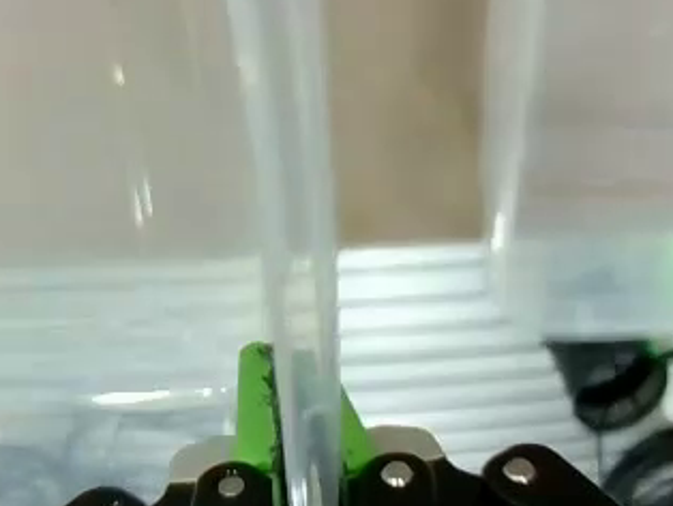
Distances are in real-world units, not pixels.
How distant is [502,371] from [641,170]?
1.011ft

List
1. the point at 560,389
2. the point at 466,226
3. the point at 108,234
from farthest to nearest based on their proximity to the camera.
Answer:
the point at 560,389, the point at 466,226, the point at 108,234

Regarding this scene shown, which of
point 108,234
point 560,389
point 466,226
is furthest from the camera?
point 560,389

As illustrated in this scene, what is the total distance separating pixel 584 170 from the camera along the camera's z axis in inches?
15.63

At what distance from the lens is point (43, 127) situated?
0.33 m

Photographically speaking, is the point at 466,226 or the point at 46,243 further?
the point at 466,226

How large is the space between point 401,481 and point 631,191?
13.42 inches

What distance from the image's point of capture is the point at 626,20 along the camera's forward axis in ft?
1.15

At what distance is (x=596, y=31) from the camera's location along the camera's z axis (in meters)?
0.35

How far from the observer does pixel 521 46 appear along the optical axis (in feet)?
1.16

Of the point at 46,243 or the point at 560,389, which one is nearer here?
the point at 46,243

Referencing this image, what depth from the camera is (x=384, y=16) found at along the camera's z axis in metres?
0.34

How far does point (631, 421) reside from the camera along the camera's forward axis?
0.60 metres

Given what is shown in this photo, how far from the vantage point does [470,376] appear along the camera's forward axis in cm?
66.8

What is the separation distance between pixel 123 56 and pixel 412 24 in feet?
0.43

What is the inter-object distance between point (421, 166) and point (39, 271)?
7.90 inches

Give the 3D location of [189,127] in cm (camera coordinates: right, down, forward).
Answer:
(-6.4, -5.5, 33.3)

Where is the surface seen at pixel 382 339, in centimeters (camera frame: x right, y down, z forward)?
(3.8, 7.1, 63.5)

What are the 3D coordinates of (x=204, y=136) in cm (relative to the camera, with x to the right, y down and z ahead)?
(-5.8, -5.2, 33.6)

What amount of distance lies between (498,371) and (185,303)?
366 mm

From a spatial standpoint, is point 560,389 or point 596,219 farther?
point 560,389

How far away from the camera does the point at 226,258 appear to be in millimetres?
375

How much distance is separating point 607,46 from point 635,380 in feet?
1.05
